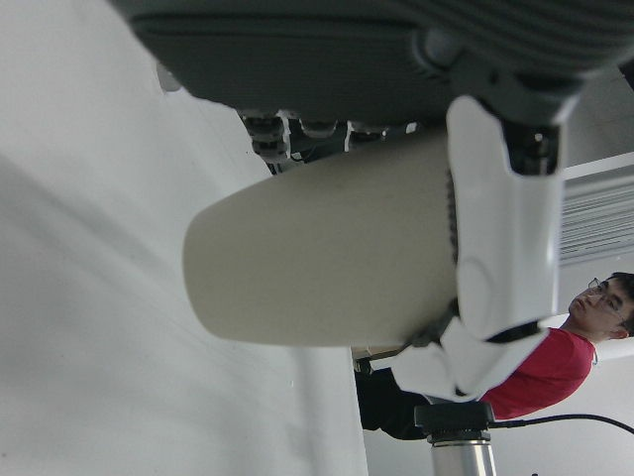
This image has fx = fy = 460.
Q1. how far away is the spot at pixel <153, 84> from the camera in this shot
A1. Approx. 45.0 cm.

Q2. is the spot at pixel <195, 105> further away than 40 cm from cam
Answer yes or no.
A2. Yes.

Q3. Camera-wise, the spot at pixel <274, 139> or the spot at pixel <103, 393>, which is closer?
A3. The spot at pixel <274, 139>.

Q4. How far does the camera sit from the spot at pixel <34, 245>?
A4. Approx. 25.9 cm.

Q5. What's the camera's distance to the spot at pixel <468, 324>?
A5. Approx. 9.3 cm.

